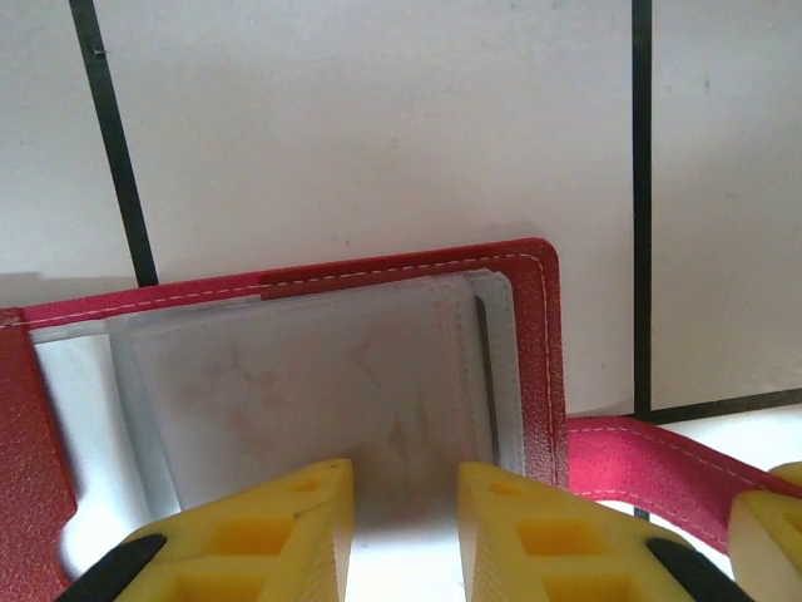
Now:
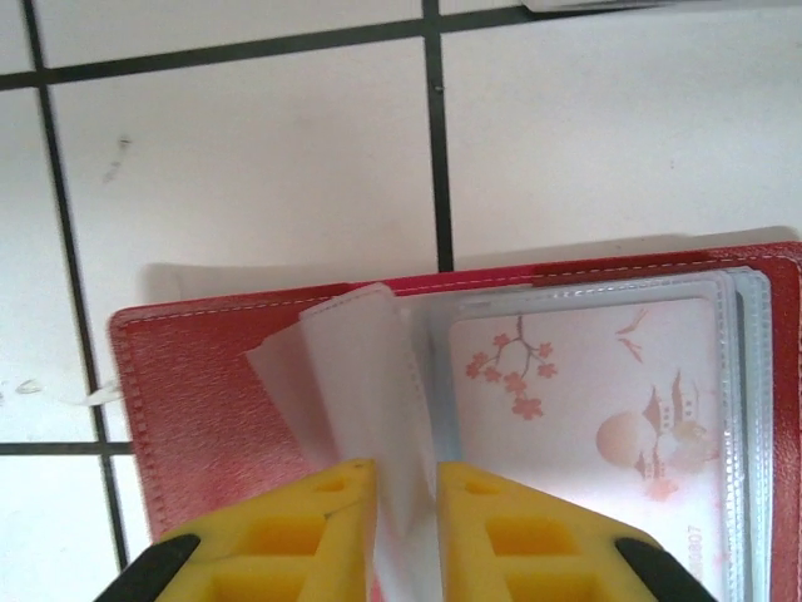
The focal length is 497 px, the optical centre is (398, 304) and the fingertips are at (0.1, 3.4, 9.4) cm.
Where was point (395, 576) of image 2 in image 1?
out of view
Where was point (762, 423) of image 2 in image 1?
[513, 429]
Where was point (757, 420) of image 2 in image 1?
[508, 427]
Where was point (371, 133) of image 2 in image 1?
[17, 111]
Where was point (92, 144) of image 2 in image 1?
out of view
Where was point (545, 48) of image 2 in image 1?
[228, 1]
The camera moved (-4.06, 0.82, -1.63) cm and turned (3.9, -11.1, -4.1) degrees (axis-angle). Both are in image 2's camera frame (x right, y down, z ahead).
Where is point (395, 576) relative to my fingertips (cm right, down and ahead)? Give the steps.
In image 1: out of view, so can't triangulate
Depth ~ 10.5 cm
Right of the camera = (x - centre x) * depth / focal length = (395 - 398) * 10.5 / 497 = -0.1 cm
Down from the camera = (y - centre y) * depth / focal length = (576 - 304) * 10.5 / 497 = 5.7 cm
From the fingertips = (right, down, depth) - fingertips = (-0.1, 5.7, 10.5) - (0.1, 3.4, 9.4) = (-0.2, 2.3, 1.1) cm
Between the fingers? no
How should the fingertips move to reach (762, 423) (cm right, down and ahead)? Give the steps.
In image 1: (513, 429)
Lens distortion: small
Corrected for the turn = (513, 429) rotated by (-3.9, 11.1, 4.1) degrees = (613, 488)
Parallax in x = 613 - 762 = -149 px
Pixels from centre = 613 - 398 = 215 px
Depth = (focal length * move right - pixels from centre * move ahead) / parallax = (497 * (-4.06) - 215 * (-1.63)) / (-149) = (-2017.82 - (-350.45)) / (-149) = -1667.37 / (-149) = 11.2 cm
Right of the camera = (x - centre x) * depth / focal length = (762 - 398) * 11.2 / 497 = 8.2 cm
Down from the camera = (y - centre y) * depth / focal length = (423 - 304) * 11.2 / 497 = 2.7 cm
From the fingertips = (right, down, depth) - fingertips = (8.2, 2.7, 11.2) - (0.1, 3.4, 9.4) = (8.1, -0.7, 1.8) cm
Between the fingers? no
